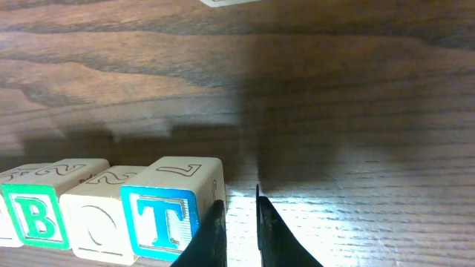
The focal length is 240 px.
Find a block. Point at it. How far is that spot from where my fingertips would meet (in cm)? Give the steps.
Where the fingertips would meet: at (234, 220), depth: about 9.5 cm
Block: at (171, 193), depth: about 8.0 cm
Forward = object depth - fingertip depth = 8.0 - 9.5 = -1.5 cm
Right of the fingertips: about -2.1 cm
Down from the fingertips: about -1.4 cm
Distance = sqrt(forward^2 + right^2 + down^2) = sqrt((-1.5)^2 + (-2.1)^2 + (-1.4)^2) = 2.9 cm
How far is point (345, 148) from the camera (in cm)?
9.3
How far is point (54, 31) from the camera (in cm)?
11.2
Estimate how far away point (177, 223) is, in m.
0.082
